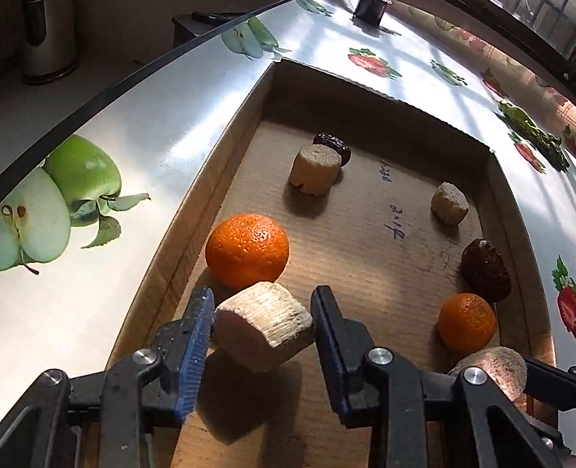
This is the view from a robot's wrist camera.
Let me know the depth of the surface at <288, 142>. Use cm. Depth: 21.5 cm.
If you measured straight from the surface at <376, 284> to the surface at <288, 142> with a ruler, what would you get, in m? approx 0.112 m
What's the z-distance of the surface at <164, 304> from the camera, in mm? 117 mm, roughly.
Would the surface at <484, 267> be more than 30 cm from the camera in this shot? no
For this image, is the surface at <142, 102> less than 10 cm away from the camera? no
